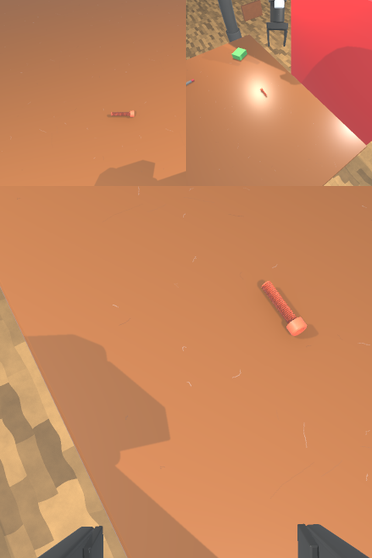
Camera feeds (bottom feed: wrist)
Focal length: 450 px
Say whether the spot at <121, 395> is located less than 100 mm from the camera that shot this. Write 1 for yes and 0 for no. 0
depth from camera for the spot at <148, 289> About 324 mm
Would you say the spot at <263, 433> or the spot at <80, 196> is farther from the camera? The spot at <80, 196>
How far does the spot at <80, 196> sit from the bolt at <284, 310>? About 183 mm
How far into the scene is the bolt at <284, 310>, counting from the camera? About 318 mm
How far does the spot at <121, 350> lie from the point of view of this shot? About 302 mm
